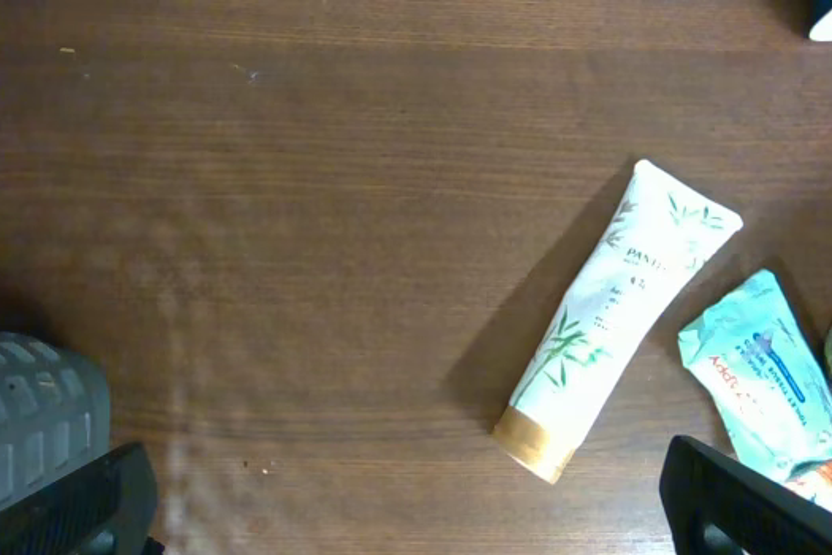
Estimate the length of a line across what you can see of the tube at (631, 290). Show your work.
Real span ≈ 20.9 cm
Edge pixels: (527, 467), (691, 191)
Span in pixels = √((691 − 527)² + (467 − 191)²) = 321 px
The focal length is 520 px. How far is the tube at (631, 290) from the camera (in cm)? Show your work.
Distance from the camera = focal length × real span / span in pixels = 520 × 20.9 / 321 = 33.9 cm
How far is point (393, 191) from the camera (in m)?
0.35
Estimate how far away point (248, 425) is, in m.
0.35
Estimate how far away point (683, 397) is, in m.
0.35
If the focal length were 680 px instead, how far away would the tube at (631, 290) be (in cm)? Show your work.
Distance from the camera = focal length × real span / span in pixels = 680 × 20.9 / 321 = 44.3 cm
